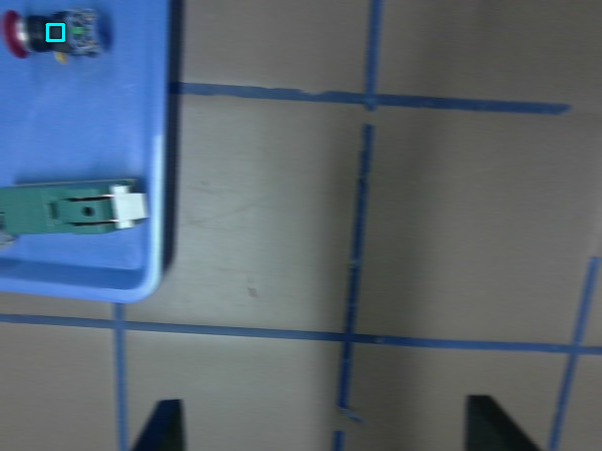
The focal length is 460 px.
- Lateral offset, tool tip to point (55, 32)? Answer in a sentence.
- Laterally, point (55, 32) lies away from the gripper tips by 20.6 cm to the left.
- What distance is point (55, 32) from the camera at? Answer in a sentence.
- In this image, the depth of point (55, 32) is roughly 38.6 cm.
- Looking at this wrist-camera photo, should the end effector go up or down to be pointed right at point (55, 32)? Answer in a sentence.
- For the fingers to point right at point (55, 32), the wrist-cam view says move up.
